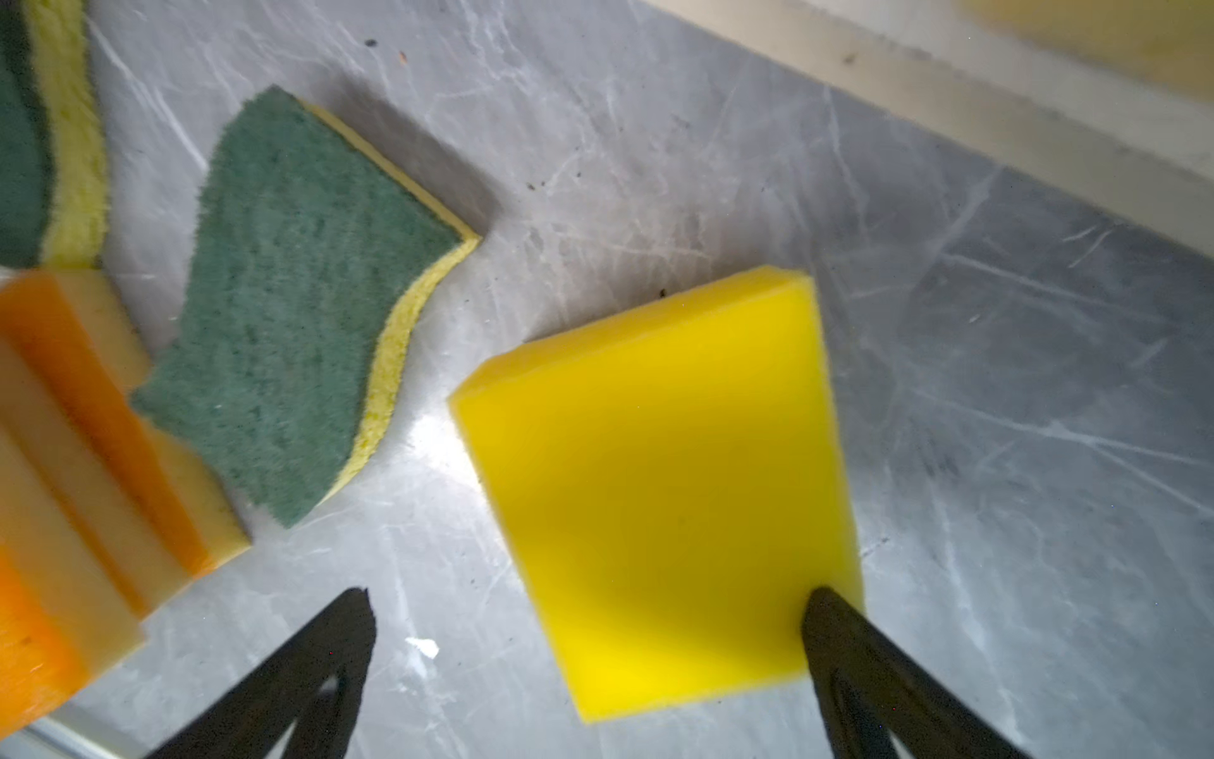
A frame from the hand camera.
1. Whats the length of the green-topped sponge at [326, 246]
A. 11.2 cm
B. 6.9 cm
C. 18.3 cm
A
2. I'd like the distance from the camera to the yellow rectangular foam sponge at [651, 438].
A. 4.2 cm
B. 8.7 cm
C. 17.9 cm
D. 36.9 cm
B
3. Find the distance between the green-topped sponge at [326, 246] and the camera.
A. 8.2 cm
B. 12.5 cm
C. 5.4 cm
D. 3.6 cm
B
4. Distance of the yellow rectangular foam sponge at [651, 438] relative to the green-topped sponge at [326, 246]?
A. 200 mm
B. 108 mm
B
